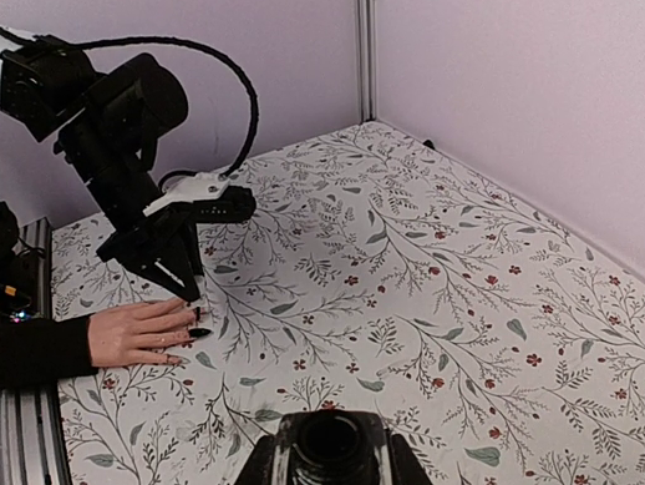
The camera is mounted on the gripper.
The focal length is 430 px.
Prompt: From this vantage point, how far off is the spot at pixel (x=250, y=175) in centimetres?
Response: 75.1 cm

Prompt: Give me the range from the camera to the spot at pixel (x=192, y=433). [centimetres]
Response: 36.7 cm

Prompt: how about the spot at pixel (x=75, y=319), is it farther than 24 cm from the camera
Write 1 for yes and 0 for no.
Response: 1

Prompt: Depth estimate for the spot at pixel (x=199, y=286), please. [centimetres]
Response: 40.8 cm

